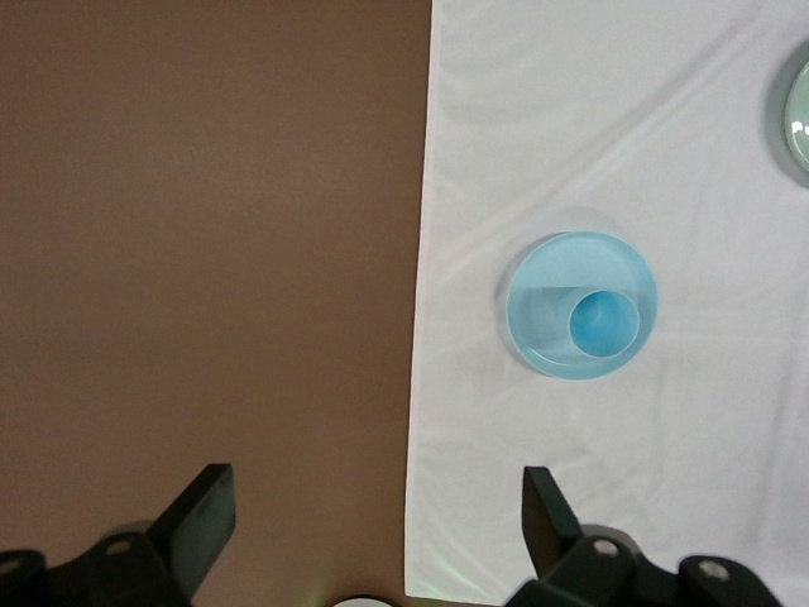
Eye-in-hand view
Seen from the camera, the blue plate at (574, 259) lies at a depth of 0.597 m.
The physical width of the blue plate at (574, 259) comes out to 0.183 m.
